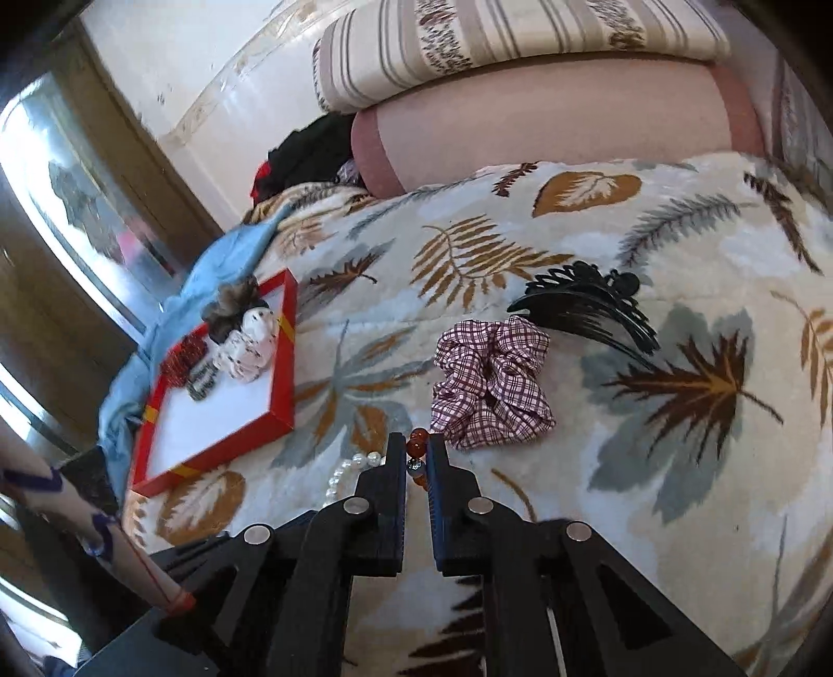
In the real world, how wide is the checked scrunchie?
Best guess: 6.1 cm.

